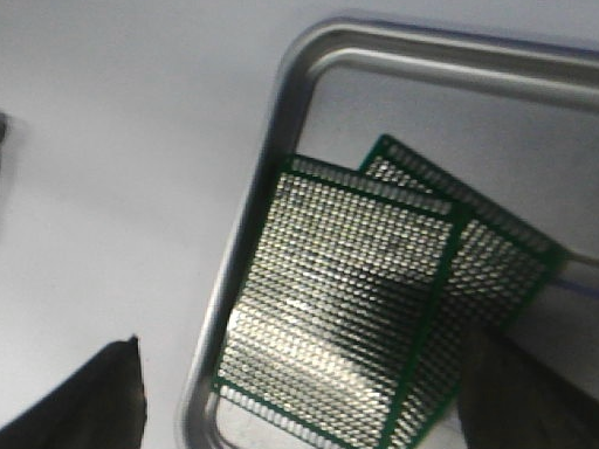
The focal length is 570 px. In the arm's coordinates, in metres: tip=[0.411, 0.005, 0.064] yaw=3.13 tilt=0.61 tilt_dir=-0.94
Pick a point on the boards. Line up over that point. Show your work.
Boards: pixel (305, 354)
Spot straight below the gripper: (377, 348)
Gap right in the picture ≈ -0.023 m
Gap up in the picture ≈ -0.003 m
Picture right, in the arm's axes = (cos(yaw), sin(yaw)) = (cos(3.13), sin(3.13)) = (-1.000, 0.012)
Picture up, in the arm's axes = (-sin(yaw), cos(yaw)) = (-0.012, -1.000)
Move = gap right · picture right + gap up · picture up = -0.023 · (-1.000, 0.012) + (-0.003) · (-0.012, -1.000) = (0.023, 0.003) m
Target = tip + move = (0.411, 0.005) + (0.023, 0.003) = (0.434, 0.008) m
Distance to move = √(0.023² + 0.003²) = 0.023 m
Lined up already (within 0.02 m)? 0.023 ≥ 0.02, so no
